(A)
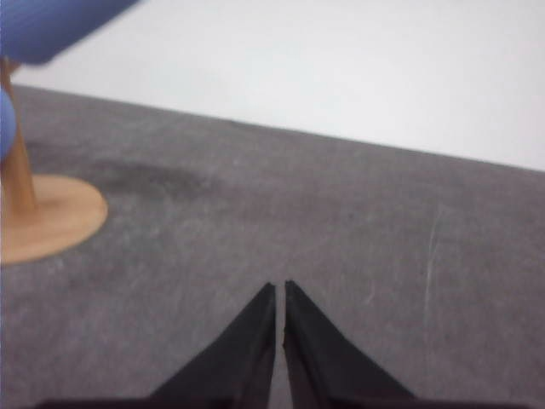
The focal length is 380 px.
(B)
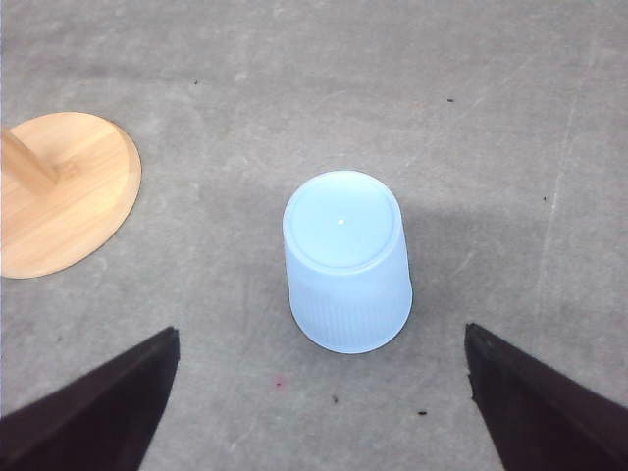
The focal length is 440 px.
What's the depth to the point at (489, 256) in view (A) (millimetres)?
419
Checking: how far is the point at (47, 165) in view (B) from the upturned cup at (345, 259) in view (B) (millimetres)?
282
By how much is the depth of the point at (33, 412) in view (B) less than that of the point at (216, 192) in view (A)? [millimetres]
393
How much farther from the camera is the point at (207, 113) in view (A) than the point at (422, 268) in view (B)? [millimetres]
432
